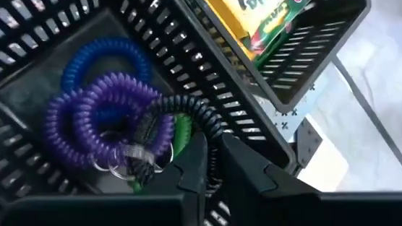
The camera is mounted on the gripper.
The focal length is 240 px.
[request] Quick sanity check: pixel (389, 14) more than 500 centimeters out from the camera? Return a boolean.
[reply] false
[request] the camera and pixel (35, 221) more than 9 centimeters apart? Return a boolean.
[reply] false
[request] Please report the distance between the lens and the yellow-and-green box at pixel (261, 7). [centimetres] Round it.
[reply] It's 16 centimeters away.
